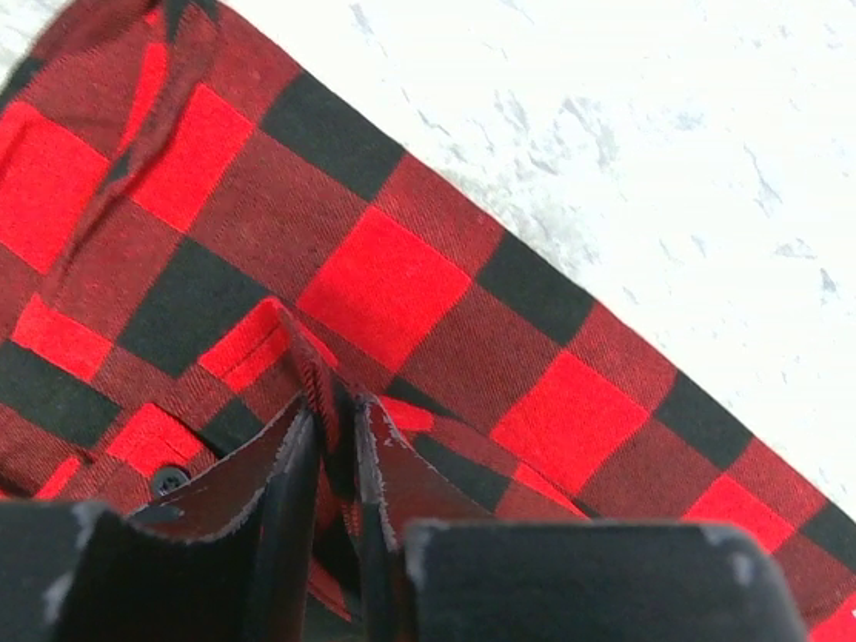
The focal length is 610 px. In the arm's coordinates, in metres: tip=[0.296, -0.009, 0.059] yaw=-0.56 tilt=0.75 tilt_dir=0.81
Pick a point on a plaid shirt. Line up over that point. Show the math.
Plaid shirt: at (163, 213)
Spot straight below the gripper: (337, 404)
Gap right in the picture: about -0.046 m
Gap up in the picture: about 0.048 m
Picture right, in the arm's axes = (cos(yaw), sin(yaw)) = (cos(-0.56), sin(-0.56)) = (0.847, -0.531)
Picture up, in the arm's axes = (-sin(yaw), cos(yaw)) = (0.531, 0.847)
Move = gap right * picture right + gap up * picture up = -0.046 * (0.847, -0.531) + 0.048 * (0.531, 0.847) = (-0.013, 0.065) m
Target = tip + move = (0.296, -0.009) + (-0.013, 0.065) = (0.283, 0.056) m
Length of the move = sqrt((-0.013)^2 + 0.065^2) = 0.066 m
Already lined up (within 0.02 m)? 0.066 >= 0.02, so no
